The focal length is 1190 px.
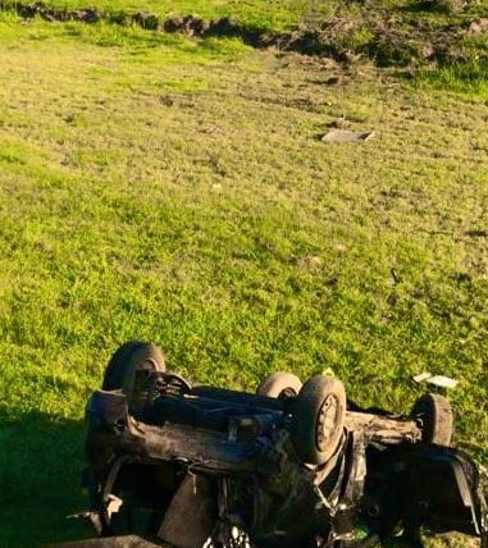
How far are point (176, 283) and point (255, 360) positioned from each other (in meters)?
1.73

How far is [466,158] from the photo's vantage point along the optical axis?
13268mm

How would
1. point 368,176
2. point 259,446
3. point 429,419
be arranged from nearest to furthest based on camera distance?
point 259,446 → point 429,419 → point 368,176

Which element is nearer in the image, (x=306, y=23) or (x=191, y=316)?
(x=191, y=316)

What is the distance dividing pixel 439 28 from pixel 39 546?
15841 millimetres

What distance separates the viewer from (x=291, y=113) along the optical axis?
52.3 ft

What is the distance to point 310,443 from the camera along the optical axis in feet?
17.1

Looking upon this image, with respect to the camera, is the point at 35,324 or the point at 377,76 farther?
the point at 377,76

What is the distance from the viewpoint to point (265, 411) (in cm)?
553

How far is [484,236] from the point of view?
10.6m

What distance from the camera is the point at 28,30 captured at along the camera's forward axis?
24252 mm

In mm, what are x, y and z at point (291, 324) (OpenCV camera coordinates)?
(349, 372, 8816)

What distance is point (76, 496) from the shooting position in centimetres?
643

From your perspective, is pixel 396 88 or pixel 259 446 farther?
pixel 396 88

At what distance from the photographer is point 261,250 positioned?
10486 millimetres

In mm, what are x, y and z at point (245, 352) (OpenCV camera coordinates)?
(9, 545, 8320)

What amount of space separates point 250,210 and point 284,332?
3133mm

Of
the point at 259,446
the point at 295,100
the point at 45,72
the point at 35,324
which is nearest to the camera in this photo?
the point at 259,446

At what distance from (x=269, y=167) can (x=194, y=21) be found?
1052 centimetres

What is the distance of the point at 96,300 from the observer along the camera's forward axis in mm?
9411

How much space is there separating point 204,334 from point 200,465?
137 inches

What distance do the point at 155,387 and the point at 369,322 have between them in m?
3.36

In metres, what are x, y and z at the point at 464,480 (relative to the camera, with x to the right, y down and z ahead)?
(0.99, 0.93, 5.41)
